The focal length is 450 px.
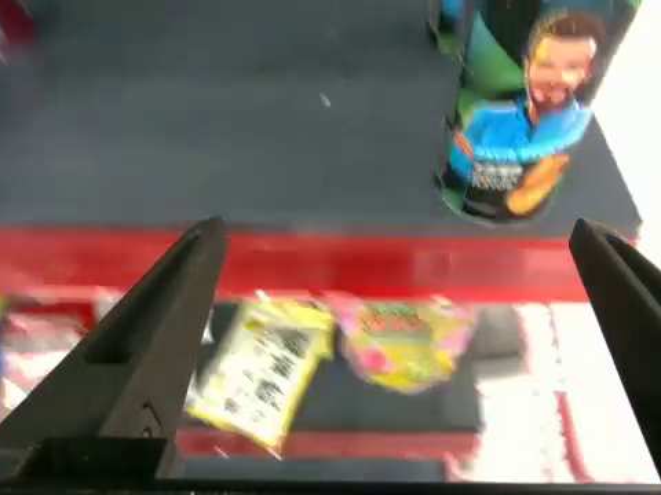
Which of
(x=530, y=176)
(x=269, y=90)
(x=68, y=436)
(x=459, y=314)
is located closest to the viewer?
(x=68, y=436)

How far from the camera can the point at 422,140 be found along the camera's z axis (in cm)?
27.0

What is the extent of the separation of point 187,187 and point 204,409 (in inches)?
17.05

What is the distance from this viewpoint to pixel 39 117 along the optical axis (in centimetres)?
31.2

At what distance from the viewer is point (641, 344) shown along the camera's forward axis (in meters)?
0.089

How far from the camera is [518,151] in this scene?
0.623 ft

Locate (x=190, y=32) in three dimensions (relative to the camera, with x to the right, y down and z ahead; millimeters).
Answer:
(-113, -176, 376)

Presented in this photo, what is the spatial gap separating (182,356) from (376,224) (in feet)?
0.484

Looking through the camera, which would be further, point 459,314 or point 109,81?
point 459,314

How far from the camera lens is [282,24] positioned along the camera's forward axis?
1.235ft

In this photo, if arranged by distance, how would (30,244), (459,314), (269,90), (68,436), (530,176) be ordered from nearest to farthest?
(68,436) < (530,176) < (30,244) < (269,90) < (459,314)

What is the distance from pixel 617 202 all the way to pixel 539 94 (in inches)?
4.21

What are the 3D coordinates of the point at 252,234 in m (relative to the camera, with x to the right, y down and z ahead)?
(-0.040, -0.007, 0.235)

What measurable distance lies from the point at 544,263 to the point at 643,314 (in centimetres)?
15.2

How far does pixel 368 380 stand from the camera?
24.33 inches

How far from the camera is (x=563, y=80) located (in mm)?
162

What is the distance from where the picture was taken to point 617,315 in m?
0.098

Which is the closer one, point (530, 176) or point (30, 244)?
point (530, 176)

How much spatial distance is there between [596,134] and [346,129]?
0.156 m

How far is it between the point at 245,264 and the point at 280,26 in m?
0.231

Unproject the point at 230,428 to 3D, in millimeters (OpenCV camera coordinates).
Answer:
(-127, 233, 590)

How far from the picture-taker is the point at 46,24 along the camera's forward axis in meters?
0.395
